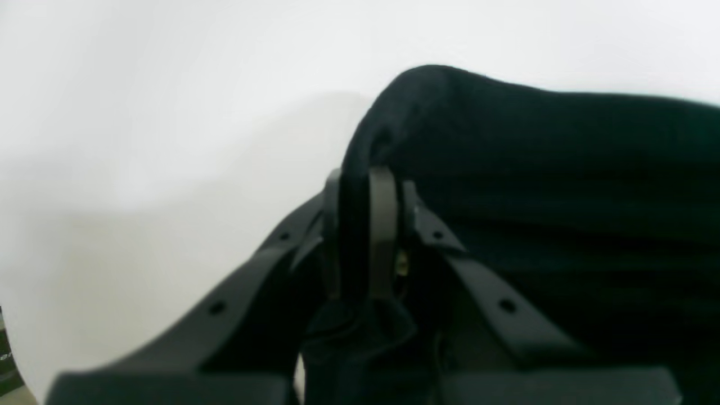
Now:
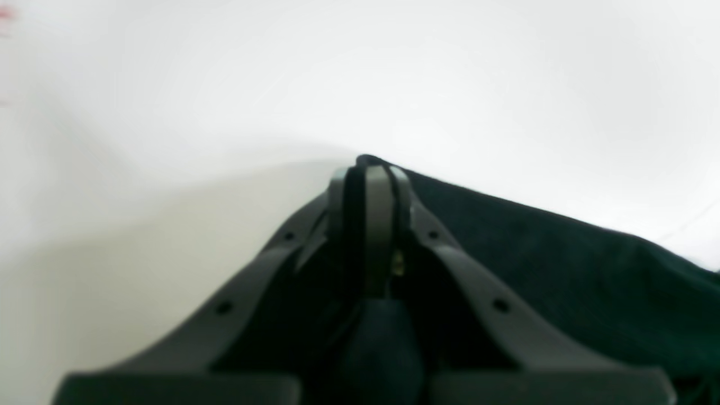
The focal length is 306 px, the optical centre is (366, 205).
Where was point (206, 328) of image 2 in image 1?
on the gripper
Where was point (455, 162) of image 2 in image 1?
out of view
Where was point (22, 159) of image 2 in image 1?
out of view
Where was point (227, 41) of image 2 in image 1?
out of view
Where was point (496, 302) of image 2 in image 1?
on the gripper
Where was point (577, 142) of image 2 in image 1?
out of view
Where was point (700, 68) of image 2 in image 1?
out of view
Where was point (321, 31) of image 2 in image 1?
out of view
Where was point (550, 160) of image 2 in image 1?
out of view
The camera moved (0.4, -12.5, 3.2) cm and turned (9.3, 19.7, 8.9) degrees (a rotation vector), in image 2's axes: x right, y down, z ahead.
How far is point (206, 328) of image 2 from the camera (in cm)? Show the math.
Same point in image 1: it moves with the camera, so can't triangulate
Estimated depth ≈ 5.8 cm
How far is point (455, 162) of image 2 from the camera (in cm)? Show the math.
Same point in image 1: out of view, so can't triangulate
Estimated depth ≈ 14.9 cm
